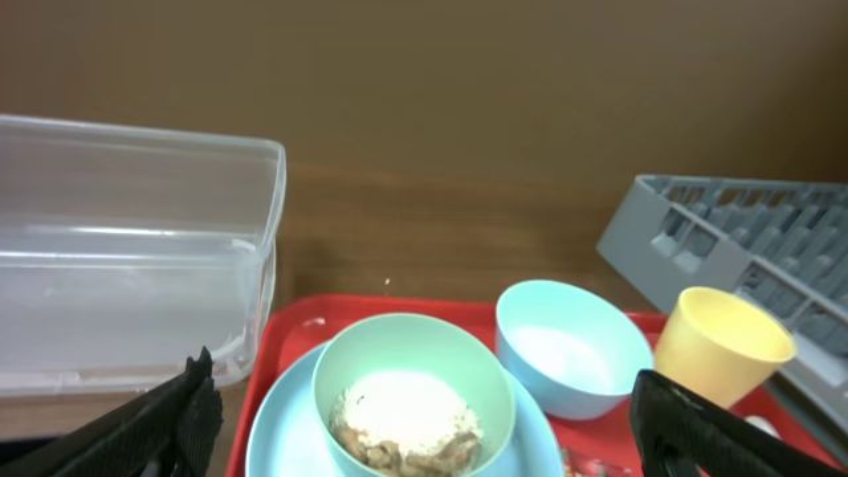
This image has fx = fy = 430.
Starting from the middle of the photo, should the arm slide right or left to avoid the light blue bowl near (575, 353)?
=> Left
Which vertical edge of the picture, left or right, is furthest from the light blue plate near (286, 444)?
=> Right
